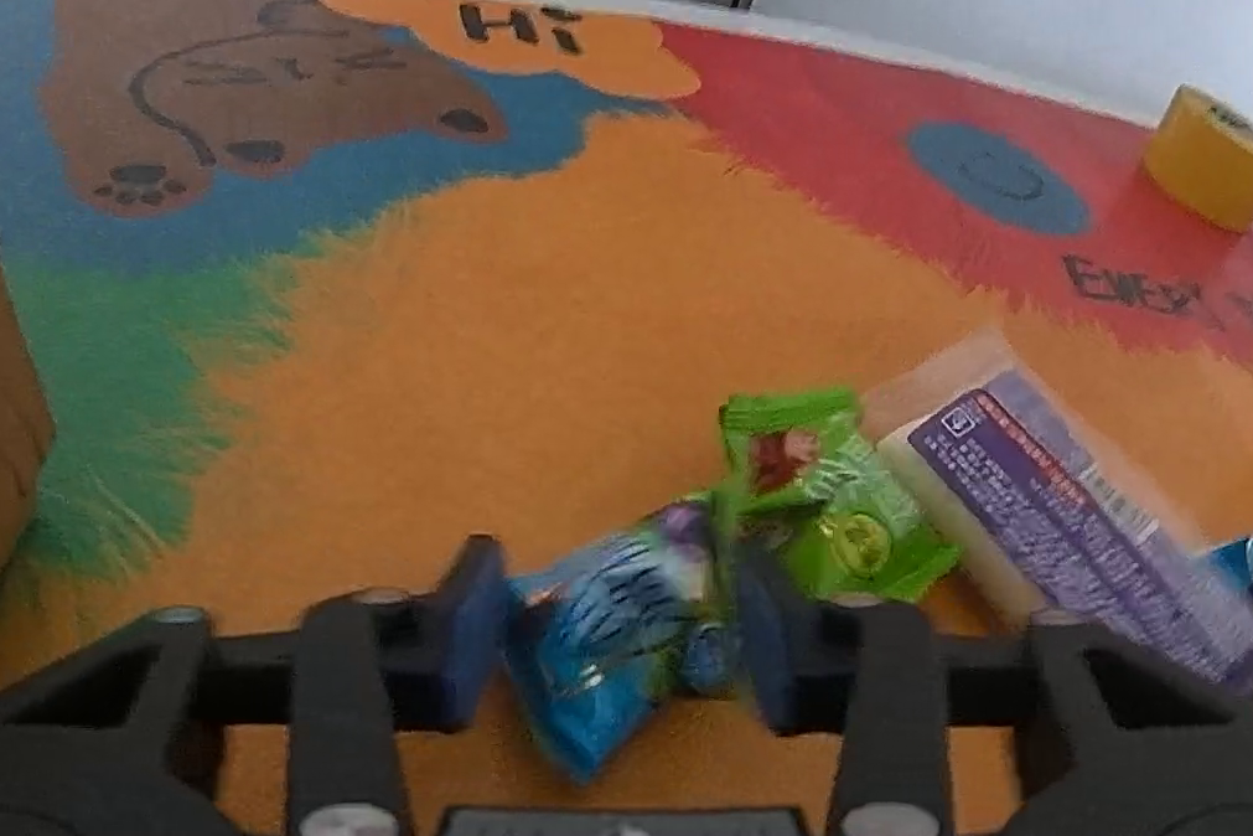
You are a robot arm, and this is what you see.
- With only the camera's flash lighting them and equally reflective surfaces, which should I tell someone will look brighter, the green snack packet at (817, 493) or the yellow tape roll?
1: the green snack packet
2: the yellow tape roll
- 1
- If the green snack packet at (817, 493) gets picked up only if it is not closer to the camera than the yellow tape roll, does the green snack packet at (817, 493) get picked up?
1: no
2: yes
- 1
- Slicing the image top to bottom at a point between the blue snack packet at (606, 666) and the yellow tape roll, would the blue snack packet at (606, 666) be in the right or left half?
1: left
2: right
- 1
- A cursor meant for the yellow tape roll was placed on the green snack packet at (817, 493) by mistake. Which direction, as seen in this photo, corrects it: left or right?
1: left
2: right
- 2
